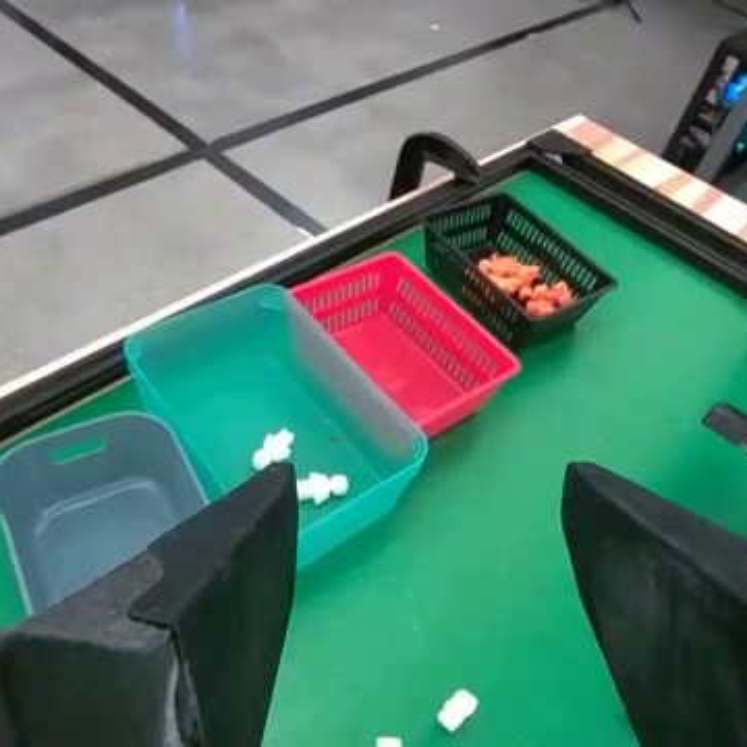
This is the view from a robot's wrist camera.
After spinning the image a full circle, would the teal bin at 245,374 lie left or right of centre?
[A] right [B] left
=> [B]
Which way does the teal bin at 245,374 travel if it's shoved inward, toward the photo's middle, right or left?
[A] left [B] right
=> [B]
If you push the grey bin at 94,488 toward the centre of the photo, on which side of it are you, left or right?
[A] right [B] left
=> [B]
